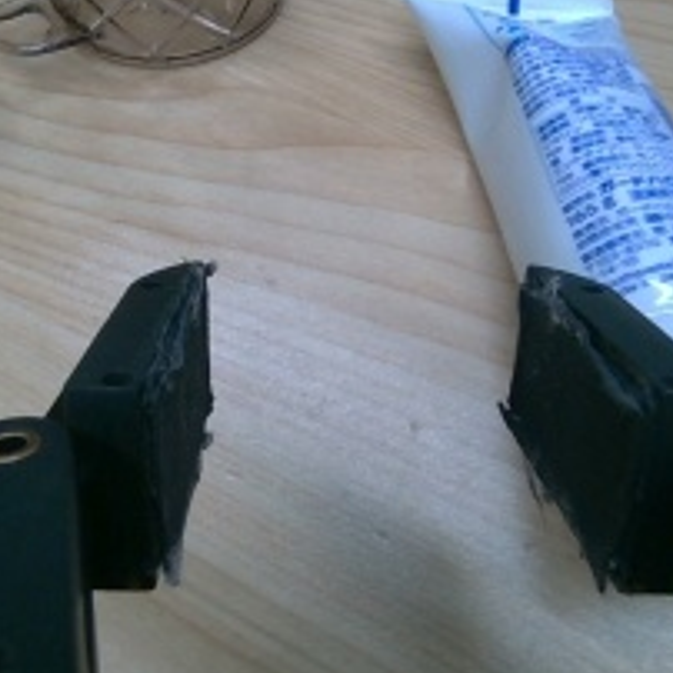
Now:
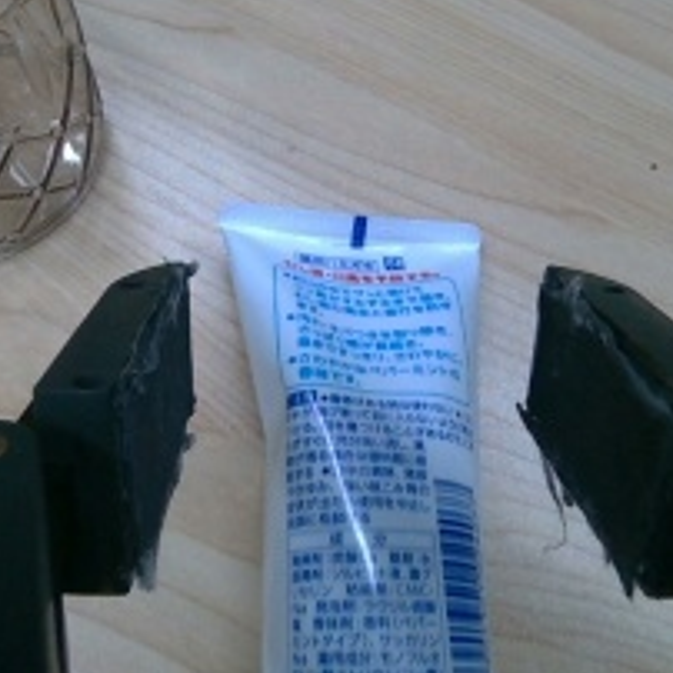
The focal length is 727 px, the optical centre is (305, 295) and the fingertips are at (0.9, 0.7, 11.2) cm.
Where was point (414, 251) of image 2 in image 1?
[561, 16]
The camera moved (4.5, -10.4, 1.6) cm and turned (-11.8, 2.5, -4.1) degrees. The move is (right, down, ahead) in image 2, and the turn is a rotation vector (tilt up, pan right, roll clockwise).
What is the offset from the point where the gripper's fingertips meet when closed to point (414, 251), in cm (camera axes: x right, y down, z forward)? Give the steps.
In image 1: (561, 16)
Lens distortion: small
Without the rotation = (561, 16) rotated by (11.8, -2.5, 4.1) degrees = (577, -146)
Parallax in y = -146 − 251 = -397 px
Pixels from centre = -146 − 295 = -441 px
Depth = (focal length × move down − pixels from centre × move ahead) ÷ parallax = (727 × (-10.4) − (-441) × 1.6) ÷ (-397) = (-7560.8 − (-705.6)) ÷ (-397) = -6855.2 ÷ (-397) = 17.3 cm
Right of the camera = (x − centre x) × depth ÷ focal length = (414 − 305) × 17.3 ÷ 727 = 2.6 cm
Down from the camera = (y − centre y) × depth ÷ focal length = (251 − 295) × 17.3 ÷ 727 = -1.0 cm
Offset = (right, down, depth) − fingertips = (2.6, -1.0, 17.3) − (0.9, 0.7, 11.2) = (1.7, -1.7, 6.1) cm
Would closing now pinch that exact spot? no
